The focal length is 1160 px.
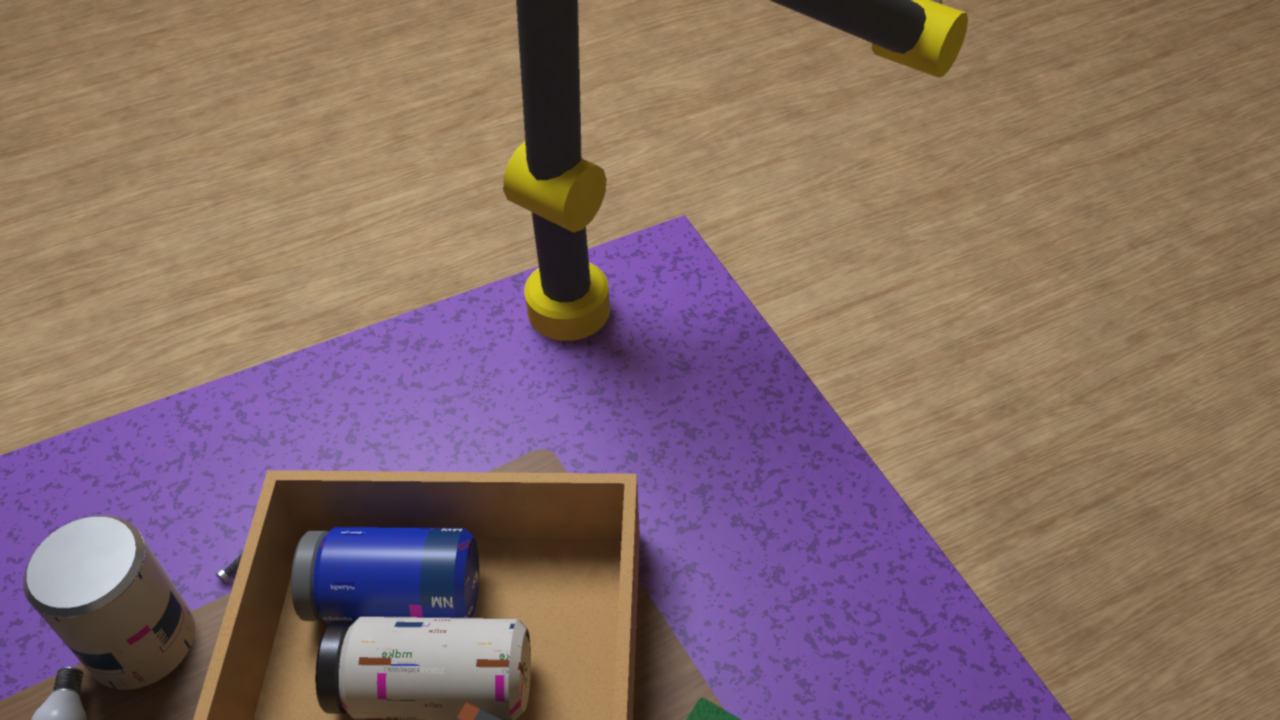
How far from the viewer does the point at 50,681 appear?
794 millimetres

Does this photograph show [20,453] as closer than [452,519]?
No

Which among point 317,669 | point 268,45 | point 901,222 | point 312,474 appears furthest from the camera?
point 268,45

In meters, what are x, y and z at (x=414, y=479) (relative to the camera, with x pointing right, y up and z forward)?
(-0.157, -0.083, 0.804)

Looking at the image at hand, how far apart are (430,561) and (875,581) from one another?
31.4 centimetres

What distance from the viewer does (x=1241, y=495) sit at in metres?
1.653

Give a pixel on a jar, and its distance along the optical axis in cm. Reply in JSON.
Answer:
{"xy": [385, 574], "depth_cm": 76.5}

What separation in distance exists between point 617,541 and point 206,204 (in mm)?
1561

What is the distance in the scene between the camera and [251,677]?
76.4 cm

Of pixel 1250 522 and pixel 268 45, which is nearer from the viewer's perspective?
pixel 1250 522

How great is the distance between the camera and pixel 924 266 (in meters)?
1.973

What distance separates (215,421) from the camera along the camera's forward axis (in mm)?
940

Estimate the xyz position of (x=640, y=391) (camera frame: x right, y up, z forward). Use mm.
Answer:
(0, -26, 948)

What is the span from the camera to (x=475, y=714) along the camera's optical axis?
68.7 cm

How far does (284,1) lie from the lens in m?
2.577

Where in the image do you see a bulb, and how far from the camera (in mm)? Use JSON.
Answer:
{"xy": [64, 697], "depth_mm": 756}

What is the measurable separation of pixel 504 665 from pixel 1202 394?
1.424m

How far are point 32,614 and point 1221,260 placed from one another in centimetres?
185.3

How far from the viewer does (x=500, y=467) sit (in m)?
0.901
